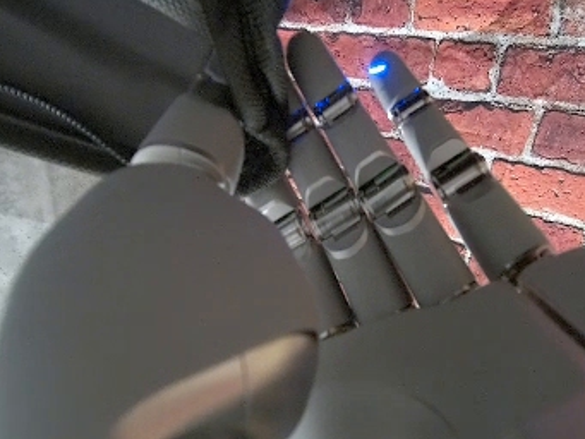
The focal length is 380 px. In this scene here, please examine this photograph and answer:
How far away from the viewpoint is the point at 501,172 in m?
0.504

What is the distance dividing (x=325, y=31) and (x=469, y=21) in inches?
8.32

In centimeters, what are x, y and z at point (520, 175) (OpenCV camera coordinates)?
(31.8, -5.6, 49.2)

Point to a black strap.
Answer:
(251,64)

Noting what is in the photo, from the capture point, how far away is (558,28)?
16.68 inches

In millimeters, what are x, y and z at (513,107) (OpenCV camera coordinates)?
(297, -138, 474)

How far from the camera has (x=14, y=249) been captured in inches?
35.21

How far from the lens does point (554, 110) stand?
1.470ft

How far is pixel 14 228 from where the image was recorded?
0.882m

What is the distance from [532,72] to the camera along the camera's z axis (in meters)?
0.451

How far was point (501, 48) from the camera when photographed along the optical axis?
1.534 ft

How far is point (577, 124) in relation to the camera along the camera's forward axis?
43.7cm
